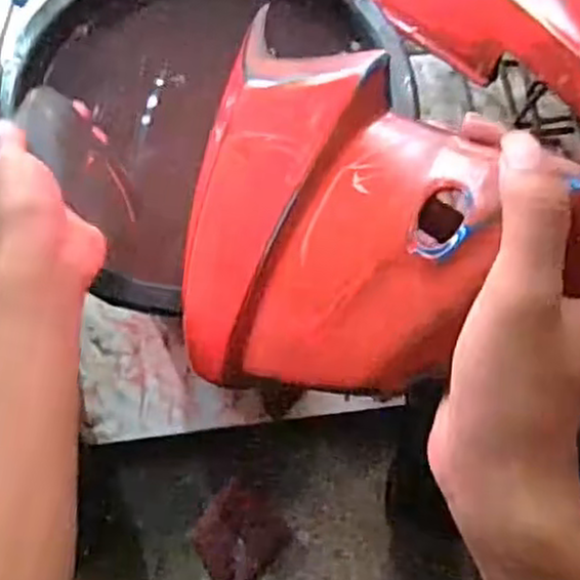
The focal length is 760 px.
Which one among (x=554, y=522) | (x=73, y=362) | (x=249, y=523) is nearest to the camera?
(x=554, y=522)

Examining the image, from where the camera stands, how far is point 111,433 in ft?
2.52

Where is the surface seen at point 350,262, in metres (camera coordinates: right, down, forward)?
(0.026, -0.012, 0.337)

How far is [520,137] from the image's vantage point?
0.27 meters

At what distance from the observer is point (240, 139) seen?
0.41 metres

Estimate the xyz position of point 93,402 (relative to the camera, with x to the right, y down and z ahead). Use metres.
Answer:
(-0.201, 0.114, 0.771)

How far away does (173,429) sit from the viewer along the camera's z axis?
767 millimetres

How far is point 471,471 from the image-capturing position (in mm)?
269

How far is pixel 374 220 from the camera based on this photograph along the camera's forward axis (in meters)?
0.33

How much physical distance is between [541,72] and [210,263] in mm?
323

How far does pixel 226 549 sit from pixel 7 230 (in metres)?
0.46

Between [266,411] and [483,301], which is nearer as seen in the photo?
[483,301]

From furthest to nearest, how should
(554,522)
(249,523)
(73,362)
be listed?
1. (249,523)
2. (73,362)
3. (554,522)

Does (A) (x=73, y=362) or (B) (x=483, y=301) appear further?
(A) (x=73, y=362)

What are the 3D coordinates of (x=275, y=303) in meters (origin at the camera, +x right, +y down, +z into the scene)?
(-0.008, 0.007, 0.382)

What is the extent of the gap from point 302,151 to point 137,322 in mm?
487

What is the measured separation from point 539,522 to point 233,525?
54.7 cm

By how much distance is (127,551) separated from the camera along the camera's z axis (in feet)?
2.49

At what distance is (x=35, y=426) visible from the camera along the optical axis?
0.39m

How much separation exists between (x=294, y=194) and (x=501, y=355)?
145 millimetres

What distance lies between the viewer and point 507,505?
263mm

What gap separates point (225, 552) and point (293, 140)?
517 millimetres

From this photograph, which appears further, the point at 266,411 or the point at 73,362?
the point at 266,411
